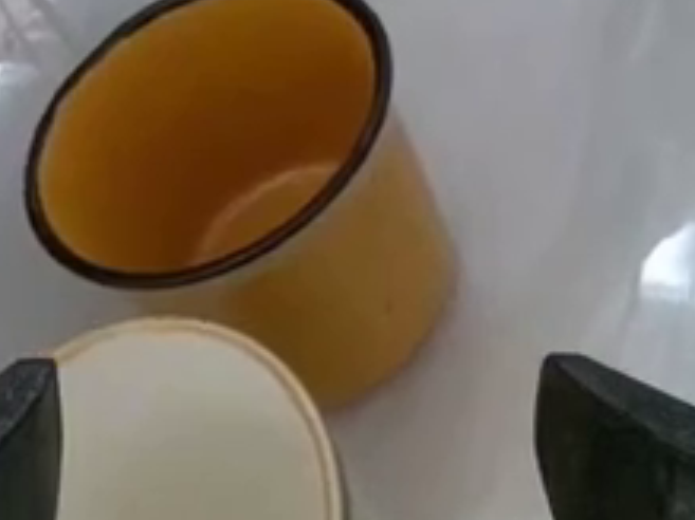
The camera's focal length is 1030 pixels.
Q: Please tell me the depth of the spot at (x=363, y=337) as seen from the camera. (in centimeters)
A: 30.7 cm from the camera.
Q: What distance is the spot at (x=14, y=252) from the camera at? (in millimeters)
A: About 427 mm from the camera.
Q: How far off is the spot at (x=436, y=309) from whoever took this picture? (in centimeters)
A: 33.7 cm or so.
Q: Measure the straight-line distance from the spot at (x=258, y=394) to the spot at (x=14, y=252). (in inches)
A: Straight line: 10.1 in.
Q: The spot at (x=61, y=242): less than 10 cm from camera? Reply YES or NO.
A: NO
